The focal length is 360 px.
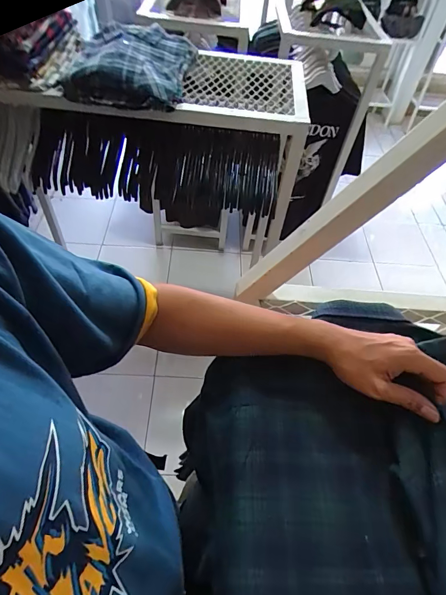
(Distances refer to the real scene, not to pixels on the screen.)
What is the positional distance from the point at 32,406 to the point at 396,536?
0.36 metres

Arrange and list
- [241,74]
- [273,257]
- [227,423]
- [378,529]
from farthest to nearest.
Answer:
[241,74], [273,257], [227,423], [378,529]

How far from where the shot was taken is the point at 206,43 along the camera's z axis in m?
1.45

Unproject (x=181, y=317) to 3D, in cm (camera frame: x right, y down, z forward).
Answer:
(-5.0, 2.4, 43.5)

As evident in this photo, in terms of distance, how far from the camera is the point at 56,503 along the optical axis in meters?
0.24

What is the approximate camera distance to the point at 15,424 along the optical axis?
228mm

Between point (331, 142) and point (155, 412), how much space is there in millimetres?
1421

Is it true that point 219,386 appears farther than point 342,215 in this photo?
Yes

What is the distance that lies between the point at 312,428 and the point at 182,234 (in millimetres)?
1712

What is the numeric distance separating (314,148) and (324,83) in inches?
10.73

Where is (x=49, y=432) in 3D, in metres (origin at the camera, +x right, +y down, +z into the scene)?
(-0.119, 0.092, 0.249)

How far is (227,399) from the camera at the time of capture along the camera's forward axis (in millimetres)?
442

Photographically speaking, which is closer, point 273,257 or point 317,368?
point 317,368

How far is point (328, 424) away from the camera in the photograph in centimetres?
41.5

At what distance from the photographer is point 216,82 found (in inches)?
38.52

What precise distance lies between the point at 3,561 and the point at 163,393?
4.579ft

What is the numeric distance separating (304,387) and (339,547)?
158mm

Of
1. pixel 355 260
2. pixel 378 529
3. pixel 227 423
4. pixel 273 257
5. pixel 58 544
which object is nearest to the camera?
pixel 58 544

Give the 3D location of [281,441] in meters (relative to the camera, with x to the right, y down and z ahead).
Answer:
(0.065, 0.161, 0.407)

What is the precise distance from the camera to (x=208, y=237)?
6.759ft

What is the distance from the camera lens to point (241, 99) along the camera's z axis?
94.4 centimetres

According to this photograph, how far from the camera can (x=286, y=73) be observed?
1.01m
